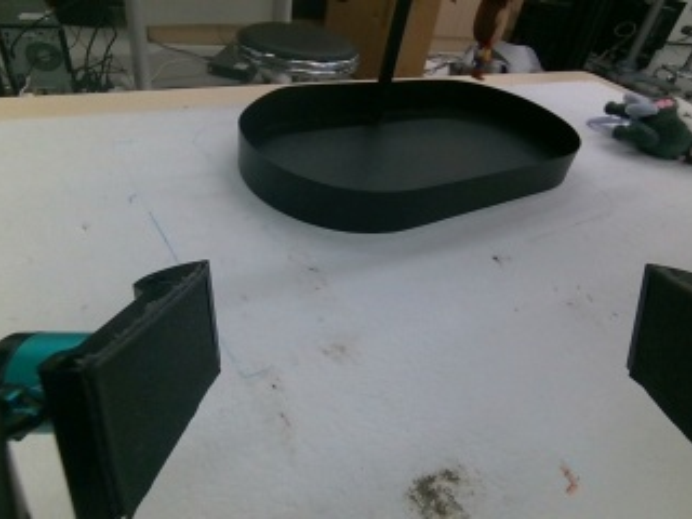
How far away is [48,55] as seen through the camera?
1.38 meters

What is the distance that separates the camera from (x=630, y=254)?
0.33m

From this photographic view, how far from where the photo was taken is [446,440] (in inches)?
7.47

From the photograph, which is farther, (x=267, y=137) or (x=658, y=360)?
(x=267, y=137)

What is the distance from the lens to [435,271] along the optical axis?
0.905 feet

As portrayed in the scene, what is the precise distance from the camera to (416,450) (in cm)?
18.4

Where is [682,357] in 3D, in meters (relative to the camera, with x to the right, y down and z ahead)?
(0.060, 0.017, 0.079)

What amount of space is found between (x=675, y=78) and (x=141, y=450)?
12.773 feet

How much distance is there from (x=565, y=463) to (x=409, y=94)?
34.4cm

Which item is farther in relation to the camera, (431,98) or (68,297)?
(431,98)

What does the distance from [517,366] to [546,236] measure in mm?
135

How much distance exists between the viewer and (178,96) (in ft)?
1.36

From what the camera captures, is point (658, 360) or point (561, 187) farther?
point (561, 187)

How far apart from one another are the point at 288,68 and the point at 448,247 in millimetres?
1038

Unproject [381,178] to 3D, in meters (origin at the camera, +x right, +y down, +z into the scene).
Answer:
(0.027, -0.061, 0.351)

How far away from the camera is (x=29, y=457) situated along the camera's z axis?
16.2 cm

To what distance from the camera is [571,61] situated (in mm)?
2434
